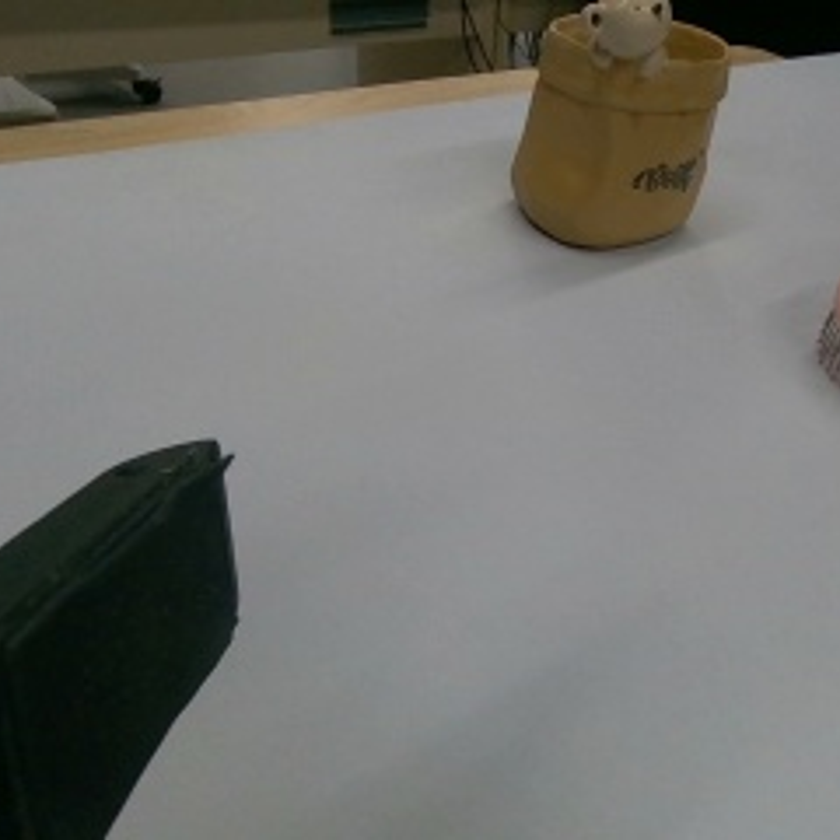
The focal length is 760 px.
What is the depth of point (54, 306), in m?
0.255
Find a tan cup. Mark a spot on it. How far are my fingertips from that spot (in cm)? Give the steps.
Where the fingertips would meet: at (583, 470), depth: about 11.4 cm
Tan cup: at (617, 131), depth: about 29.3 cm
Forward = object depth - fingertip depth = 29.3 - 11.4 = 17.9 cm
Right of the fingertips: about 2.8 cm
Down from the fingertips: about -11.9 cm
Distance = sqrt(forward^2 + right^2 + down^2) = sqrt(17.9^2 + 2.8^2 + (-11.9)^2) = 21.7 cm
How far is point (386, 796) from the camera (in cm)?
14.8
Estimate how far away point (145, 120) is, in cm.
42.1
